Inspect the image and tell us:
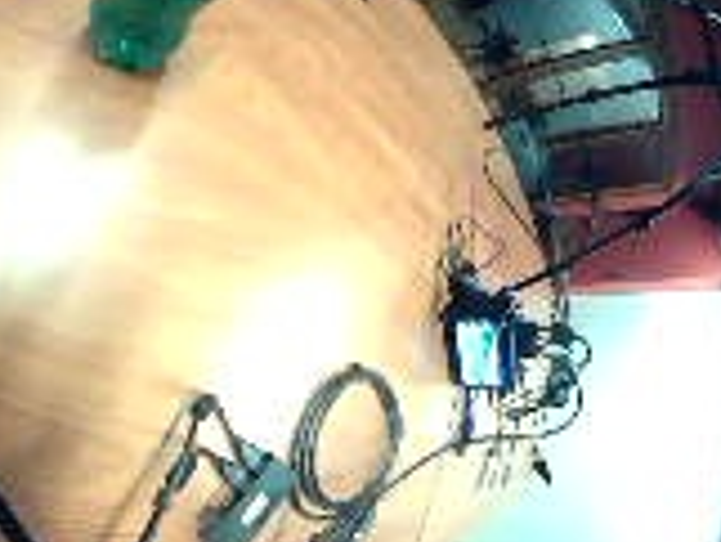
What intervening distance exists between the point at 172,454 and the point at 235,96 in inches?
11.36

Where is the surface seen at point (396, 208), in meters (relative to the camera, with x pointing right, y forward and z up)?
(0.048, 0.448, 0.080)

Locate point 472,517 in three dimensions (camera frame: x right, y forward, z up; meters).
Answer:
(0.266, 0.596, -0.481)

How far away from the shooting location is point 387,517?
38.0 cm

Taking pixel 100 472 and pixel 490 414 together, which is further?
pixel 490 414

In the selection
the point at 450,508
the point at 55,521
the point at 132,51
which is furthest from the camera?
the point at 450,508

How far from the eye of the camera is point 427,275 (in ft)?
1.588

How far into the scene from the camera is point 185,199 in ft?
0.701

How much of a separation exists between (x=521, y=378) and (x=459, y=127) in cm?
56.2

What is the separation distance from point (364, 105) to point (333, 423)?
39.1cm

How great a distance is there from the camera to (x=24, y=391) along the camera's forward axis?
109 mm

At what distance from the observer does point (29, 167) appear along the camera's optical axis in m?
0.125

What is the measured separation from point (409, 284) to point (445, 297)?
0.102m

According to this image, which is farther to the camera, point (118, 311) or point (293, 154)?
point (293, 154)

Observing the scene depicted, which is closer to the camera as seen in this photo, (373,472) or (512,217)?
(373,472)

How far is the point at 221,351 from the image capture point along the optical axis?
220 mm

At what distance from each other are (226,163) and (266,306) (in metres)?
0.119

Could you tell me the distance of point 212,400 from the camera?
187mm

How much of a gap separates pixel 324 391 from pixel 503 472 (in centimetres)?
67.1

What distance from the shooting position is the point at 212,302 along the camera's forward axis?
22.2 cm

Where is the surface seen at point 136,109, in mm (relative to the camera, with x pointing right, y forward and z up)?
(-144, 187, 118)

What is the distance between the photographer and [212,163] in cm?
23.6

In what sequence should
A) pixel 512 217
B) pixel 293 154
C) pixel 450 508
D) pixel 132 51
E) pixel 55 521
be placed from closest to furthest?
pixel 55 521 < pixel 132 51 < pixel 293 154 < pixel 450 508 < pixel 512 217
